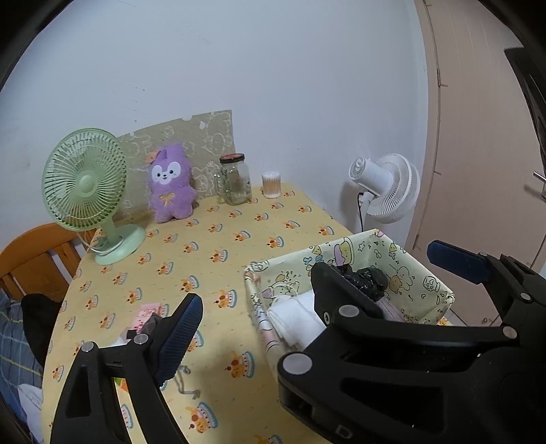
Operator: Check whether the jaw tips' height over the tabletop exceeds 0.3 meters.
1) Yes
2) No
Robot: 2
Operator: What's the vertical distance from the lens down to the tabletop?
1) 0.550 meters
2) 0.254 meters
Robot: 2
